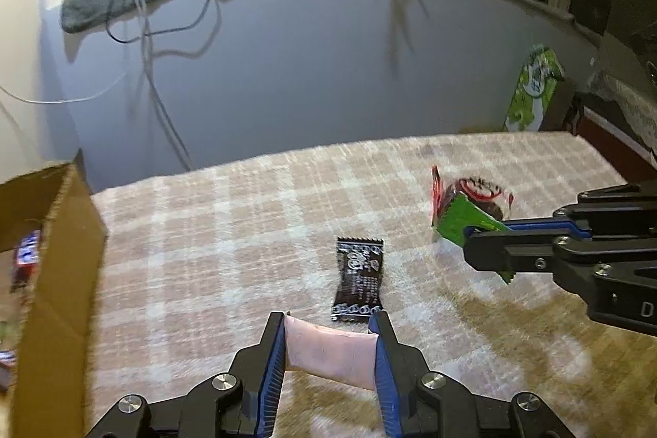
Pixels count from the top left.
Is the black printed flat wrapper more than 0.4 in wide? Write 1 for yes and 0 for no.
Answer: 1
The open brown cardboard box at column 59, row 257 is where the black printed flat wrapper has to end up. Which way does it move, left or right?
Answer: left
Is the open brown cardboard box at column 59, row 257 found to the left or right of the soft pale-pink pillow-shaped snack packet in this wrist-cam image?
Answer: left
